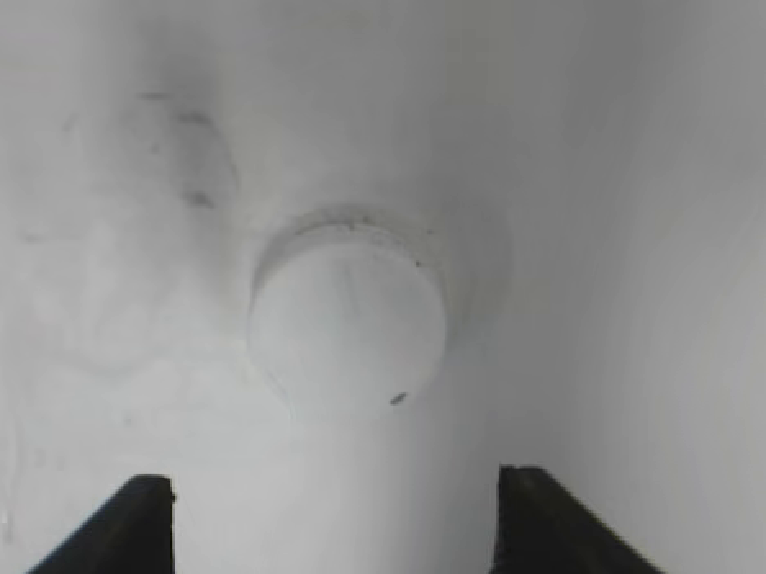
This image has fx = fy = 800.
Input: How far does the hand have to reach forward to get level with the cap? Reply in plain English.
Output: Along where the gripper points, the separation between its tips and the cap is 4.9 centimeters.
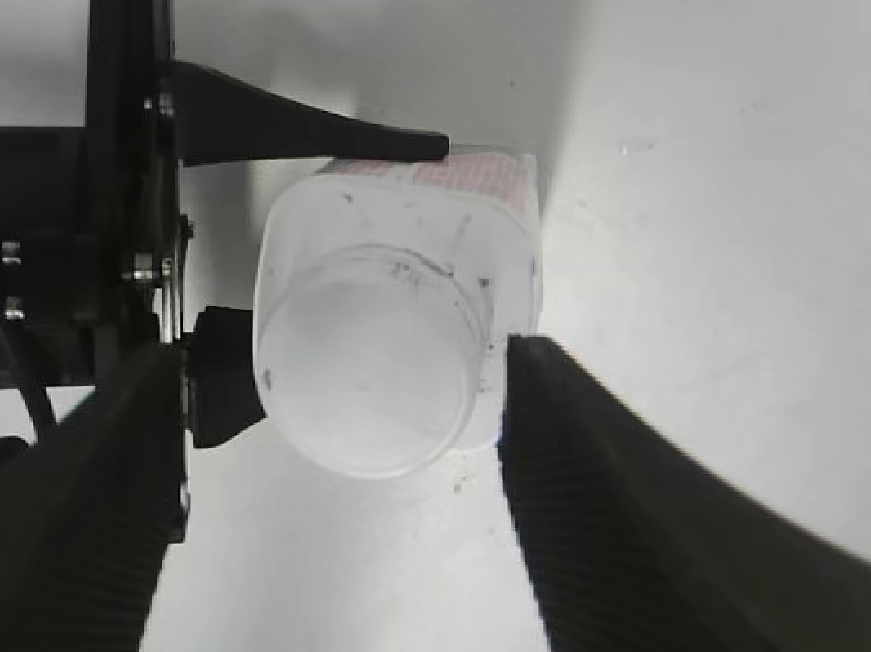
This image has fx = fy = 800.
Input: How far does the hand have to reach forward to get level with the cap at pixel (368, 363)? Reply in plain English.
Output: Along where the gripper points, the separation between its tips and the cap at pixel (368, 363) is 1.9 centimeters.
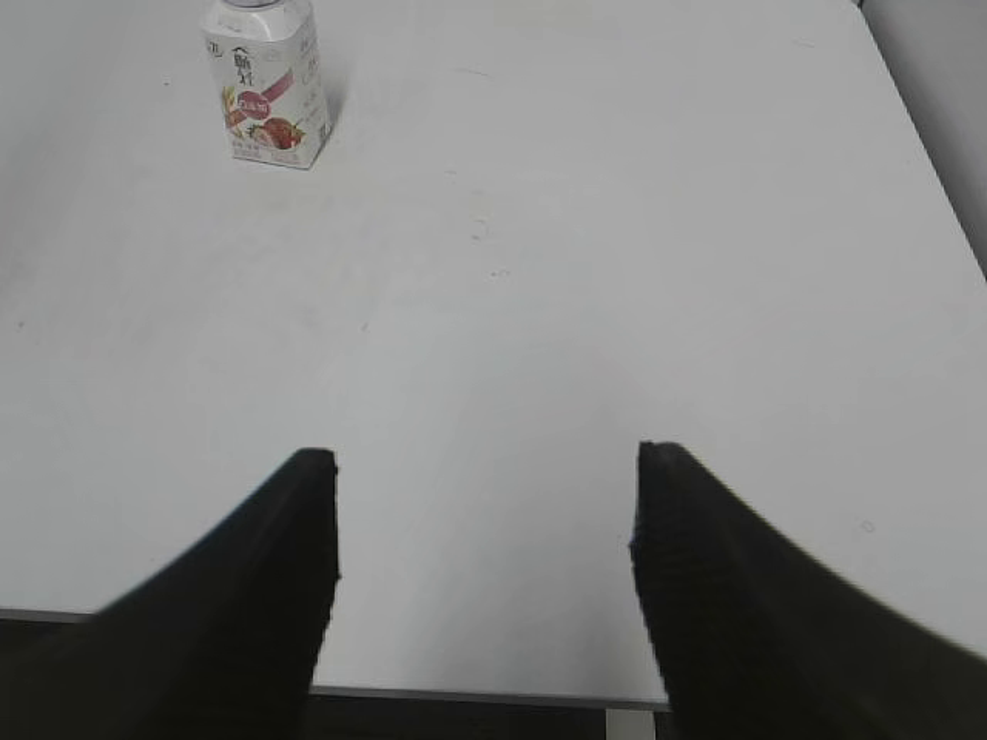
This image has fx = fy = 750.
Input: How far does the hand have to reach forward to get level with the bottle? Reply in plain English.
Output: Along where the gripper points, the separation between its tips and the bottle is 37.8 centimeters.
